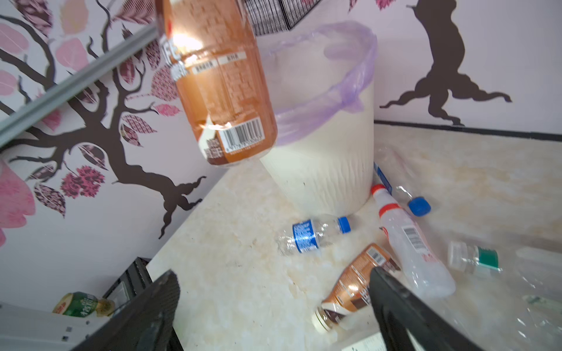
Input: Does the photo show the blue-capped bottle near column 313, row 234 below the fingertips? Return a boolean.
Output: False.
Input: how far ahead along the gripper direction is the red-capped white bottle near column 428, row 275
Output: 4.8 inches along the approach axis.
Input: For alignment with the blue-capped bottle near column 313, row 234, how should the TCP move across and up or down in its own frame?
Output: To line the gripper up with the blue-capped bottle near column 313, row 234 in its own frame, it should move 3.3 inches right and 8.0 inches down.
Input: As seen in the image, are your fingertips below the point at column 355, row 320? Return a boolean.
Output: False.
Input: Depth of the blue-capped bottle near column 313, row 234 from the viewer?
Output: Somewhere near 15.5 inches.
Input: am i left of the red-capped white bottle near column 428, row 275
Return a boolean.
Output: True
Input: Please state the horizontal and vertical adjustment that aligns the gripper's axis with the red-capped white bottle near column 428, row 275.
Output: The gripper should go 8.9 inches right and 6.7 inches down.
